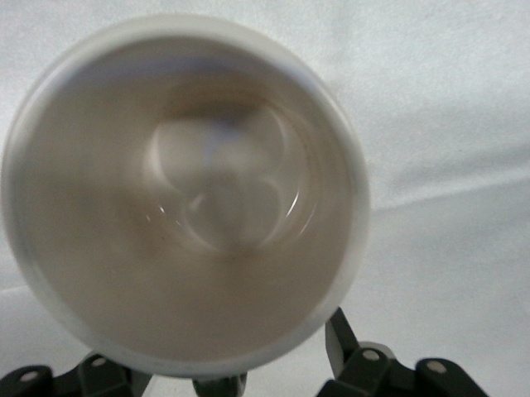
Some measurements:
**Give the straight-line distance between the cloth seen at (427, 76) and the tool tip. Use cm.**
15.1

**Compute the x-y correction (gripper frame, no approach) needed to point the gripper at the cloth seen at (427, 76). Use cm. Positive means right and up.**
(9.0, 12.1)

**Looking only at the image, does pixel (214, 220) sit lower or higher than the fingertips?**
higher

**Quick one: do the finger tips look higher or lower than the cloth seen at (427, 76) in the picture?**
lower

